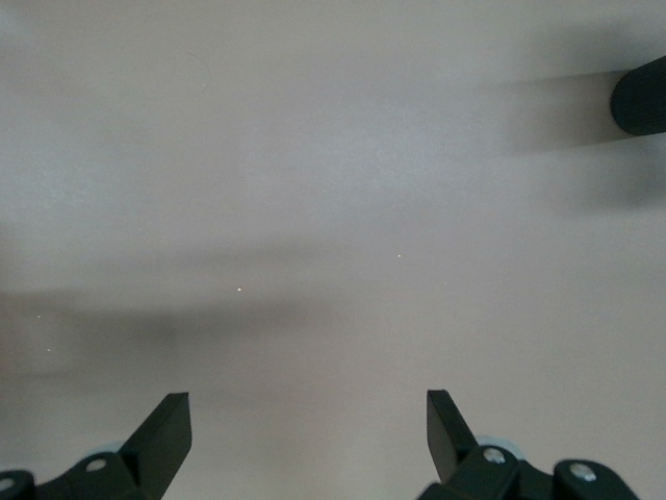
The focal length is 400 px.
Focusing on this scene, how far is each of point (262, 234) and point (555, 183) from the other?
437mm

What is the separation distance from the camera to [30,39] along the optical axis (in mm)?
556

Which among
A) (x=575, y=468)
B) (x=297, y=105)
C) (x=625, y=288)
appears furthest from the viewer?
(x=625, y=288)

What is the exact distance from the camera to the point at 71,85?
1.852 ft

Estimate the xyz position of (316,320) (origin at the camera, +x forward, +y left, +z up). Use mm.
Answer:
(615, 29, -105)

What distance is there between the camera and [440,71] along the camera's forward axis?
1.859 feet

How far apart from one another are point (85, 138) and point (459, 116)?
0.538 m

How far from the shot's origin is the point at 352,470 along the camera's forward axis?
652 mm

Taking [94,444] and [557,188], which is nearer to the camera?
[557,188]

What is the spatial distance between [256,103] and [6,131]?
36.1 centimetres

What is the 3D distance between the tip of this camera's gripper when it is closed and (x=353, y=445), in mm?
545

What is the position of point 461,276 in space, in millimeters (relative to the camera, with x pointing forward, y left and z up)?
(608, -190, -38)

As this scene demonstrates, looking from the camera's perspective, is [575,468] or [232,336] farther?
[232,336]

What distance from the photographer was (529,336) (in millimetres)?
621

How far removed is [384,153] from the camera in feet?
1.910

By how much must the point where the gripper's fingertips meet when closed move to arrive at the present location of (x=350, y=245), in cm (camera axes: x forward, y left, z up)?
(43.6, -3.2, 6.9)

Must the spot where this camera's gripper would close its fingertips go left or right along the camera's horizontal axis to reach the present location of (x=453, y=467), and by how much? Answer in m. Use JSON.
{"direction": "right", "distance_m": 0.047}

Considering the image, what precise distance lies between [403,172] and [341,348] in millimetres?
281

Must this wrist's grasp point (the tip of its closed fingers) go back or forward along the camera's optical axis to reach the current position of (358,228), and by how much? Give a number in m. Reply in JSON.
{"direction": "forward", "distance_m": 0.433}

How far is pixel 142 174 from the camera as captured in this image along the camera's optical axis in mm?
583

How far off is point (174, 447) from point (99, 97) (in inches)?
23.07

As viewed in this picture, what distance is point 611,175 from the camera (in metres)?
0.588

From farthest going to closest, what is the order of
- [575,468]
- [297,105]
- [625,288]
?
[625,288], [297,105], [575,468]

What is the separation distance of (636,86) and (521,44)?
15.7 centimetres

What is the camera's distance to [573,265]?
606mm

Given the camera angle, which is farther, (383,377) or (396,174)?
(383,377)

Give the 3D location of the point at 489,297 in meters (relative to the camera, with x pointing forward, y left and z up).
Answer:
(0.612, -0.235, -0.070)
